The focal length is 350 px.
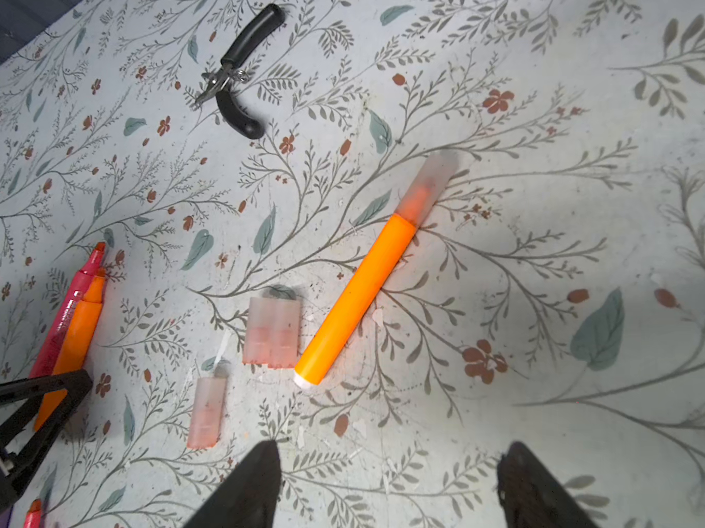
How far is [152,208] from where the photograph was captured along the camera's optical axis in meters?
0.302

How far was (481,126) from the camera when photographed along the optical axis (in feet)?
0.588

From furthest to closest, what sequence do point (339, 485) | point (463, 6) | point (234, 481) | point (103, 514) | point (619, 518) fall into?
point (103, 514), point (463, 6), point (339, 485), point (619, 518), point (234, 481)

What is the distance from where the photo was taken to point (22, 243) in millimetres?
395

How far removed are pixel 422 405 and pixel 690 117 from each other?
168 mm

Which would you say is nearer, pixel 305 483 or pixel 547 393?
pixel 547 393

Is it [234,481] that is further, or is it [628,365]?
[628,365]

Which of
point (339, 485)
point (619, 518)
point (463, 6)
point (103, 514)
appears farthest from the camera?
point (103, 514)

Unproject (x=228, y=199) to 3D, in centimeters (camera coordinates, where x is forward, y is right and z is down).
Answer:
(26.1, -8.7, -4.4)

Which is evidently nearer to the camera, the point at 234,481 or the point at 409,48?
the point at 234,481

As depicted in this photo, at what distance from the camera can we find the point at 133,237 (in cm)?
30.5

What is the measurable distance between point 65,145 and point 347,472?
0.426 metres

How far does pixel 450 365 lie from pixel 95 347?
11.08 inches

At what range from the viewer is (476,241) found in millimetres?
168

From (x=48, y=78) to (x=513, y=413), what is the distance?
0.594 metres

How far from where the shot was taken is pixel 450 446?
0.507 feet

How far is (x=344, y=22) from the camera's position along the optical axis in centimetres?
24.4

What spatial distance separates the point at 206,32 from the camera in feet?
1.054

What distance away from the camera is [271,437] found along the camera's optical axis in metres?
0.202

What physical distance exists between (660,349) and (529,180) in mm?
86

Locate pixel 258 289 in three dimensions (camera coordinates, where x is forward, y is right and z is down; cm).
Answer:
(23.0, -5.8, 1.5)

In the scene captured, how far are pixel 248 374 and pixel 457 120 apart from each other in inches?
7.28

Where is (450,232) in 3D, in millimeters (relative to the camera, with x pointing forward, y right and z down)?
(176, 51, -15)
